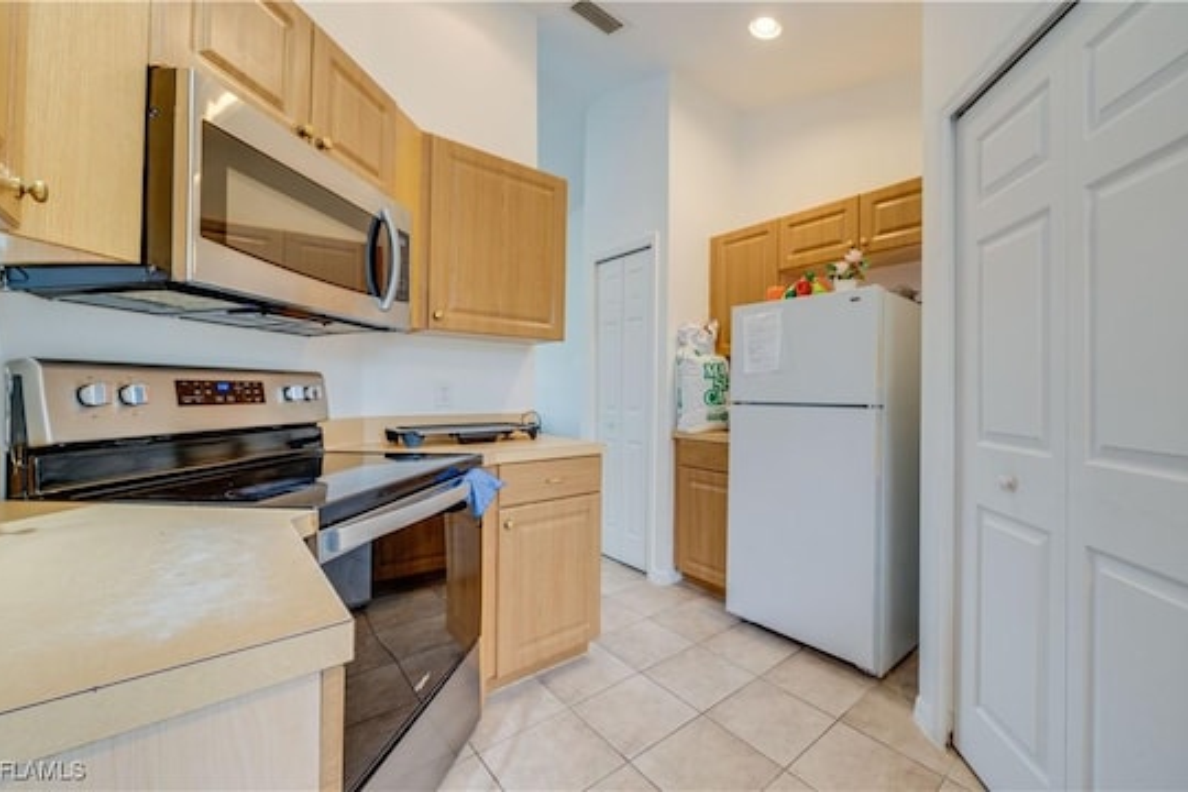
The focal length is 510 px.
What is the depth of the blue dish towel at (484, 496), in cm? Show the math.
Edges: (481, 468), (481, 518)
Physical span ≈ 14.0 cm
Span in the image = 518 - 468 = 50 px
Depth = focal length · physical span / span in the image = 510 · 14.0 / 50 = 142.8 cm
